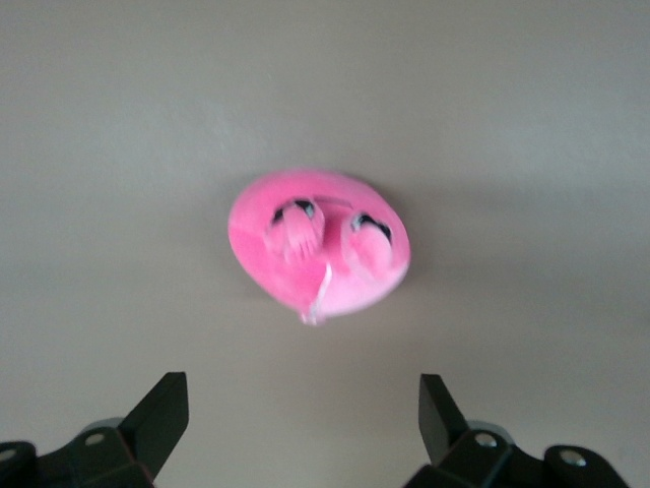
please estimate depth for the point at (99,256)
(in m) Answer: 0.496 m
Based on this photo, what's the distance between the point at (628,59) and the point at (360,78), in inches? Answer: 11.8 in
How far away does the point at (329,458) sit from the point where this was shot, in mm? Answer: 546 mm
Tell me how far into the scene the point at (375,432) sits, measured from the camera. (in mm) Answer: 537 mm
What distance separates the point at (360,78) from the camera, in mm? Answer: 448 mm
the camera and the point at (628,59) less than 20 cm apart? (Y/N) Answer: N
